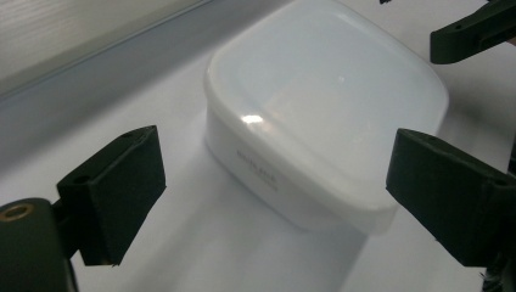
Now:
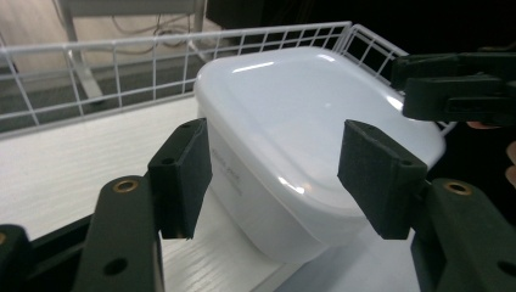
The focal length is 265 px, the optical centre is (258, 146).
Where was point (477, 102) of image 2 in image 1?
moved
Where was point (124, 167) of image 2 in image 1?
out of view
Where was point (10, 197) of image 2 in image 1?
out of view
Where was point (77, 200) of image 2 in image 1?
out of view
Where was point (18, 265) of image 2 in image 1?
on the gripper
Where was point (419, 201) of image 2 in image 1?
on the gripper
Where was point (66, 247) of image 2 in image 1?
on the gripper
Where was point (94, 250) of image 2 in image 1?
on the gripper
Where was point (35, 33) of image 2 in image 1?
out of view
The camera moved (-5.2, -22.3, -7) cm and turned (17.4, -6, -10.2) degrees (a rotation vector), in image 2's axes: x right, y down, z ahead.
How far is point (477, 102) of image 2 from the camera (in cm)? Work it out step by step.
Match in image 1: it moved, so can't triangulate
Estimated depth ~ 14.5 cm
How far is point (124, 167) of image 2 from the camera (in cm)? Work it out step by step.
Match in image 1: out of view, so can't triangulate
Estimated depth ~ 37.8 cm
